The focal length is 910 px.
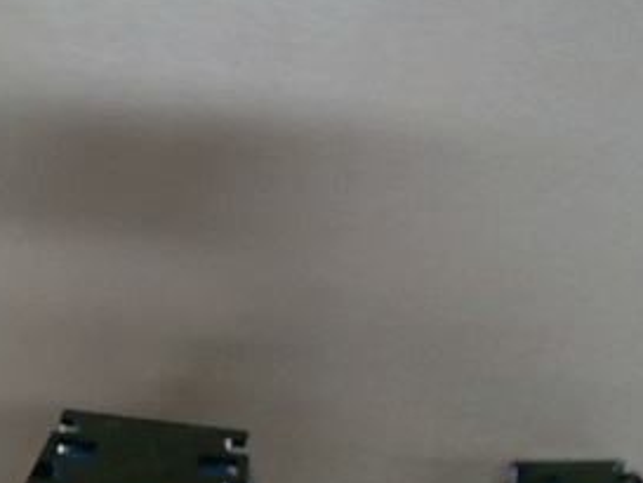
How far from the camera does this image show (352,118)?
245 millimetres

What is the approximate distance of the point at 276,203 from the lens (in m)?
0.247

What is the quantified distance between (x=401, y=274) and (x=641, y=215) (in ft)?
0.222

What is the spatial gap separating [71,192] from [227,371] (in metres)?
0.066

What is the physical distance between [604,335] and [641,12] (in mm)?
88

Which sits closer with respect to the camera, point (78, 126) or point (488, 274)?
point (78, 126)

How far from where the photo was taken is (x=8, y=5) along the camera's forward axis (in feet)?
0.741

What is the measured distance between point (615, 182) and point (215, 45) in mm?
115

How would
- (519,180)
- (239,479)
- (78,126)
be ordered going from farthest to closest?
(519,180), (78,126), (239,479)

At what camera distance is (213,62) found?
0.776ft

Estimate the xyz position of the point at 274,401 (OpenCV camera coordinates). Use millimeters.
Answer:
(-14, 45, 259)

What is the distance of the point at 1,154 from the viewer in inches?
9.18

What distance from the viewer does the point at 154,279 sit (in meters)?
0.246

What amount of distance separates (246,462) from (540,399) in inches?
5.57

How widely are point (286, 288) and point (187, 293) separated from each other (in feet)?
0.089

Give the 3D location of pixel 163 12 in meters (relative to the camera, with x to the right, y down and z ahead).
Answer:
(-0.041, -0.059, 0.232)

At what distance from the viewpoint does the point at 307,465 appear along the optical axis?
0.264m

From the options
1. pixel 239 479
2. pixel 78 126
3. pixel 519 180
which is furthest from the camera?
pixel 519 180

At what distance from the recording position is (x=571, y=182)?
0.257m

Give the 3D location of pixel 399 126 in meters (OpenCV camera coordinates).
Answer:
(0.020, -0.031, 0.247)

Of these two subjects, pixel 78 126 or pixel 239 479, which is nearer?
pixel 239 479

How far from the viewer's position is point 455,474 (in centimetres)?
27.1
